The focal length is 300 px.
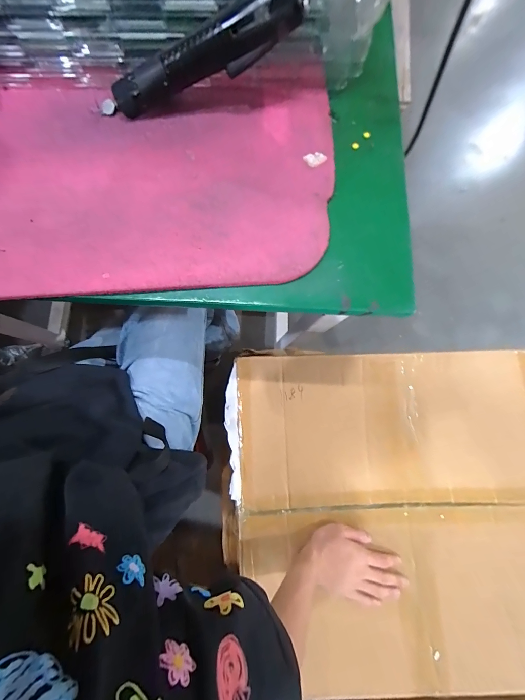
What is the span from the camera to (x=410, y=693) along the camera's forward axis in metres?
0.507

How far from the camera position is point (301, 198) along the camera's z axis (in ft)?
1.000

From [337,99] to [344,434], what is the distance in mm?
498

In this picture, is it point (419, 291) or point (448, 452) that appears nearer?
point (448, 452)

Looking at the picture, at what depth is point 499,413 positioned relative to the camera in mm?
569

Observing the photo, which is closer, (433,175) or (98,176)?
(98,176)

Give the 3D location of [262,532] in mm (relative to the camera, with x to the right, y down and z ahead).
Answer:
(-4, 302, 529)

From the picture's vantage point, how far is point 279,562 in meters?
0.528

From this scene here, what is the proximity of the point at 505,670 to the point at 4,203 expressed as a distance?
920mm

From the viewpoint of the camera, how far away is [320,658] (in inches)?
20.67

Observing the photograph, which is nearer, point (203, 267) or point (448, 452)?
point (203, 267)

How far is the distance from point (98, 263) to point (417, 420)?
0.571m

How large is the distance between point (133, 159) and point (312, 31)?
0.224 m

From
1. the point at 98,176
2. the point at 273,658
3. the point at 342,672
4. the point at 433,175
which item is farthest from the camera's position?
the point at 433,175

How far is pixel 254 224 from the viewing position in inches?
11.64

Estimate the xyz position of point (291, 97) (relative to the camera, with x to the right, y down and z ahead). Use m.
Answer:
(0.031, -0.288, 0.322)

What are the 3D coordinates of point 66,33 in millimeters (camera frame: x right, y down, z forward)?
(-196, -318, 260)

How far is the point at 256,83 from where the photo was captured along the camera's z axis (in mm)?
317

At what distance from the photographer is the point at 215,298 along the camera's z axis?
11.66 inches

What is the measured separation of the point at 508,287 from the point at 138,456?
4.468 feet

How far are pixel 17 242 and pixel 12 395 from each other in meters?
0.247

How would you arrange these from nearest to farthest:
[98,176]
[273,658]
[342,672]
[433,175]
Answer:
1. [273,658]
2. [98,176]
3. [342,672]
4. [433,175]

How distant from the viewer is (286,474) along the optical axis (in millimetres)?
549
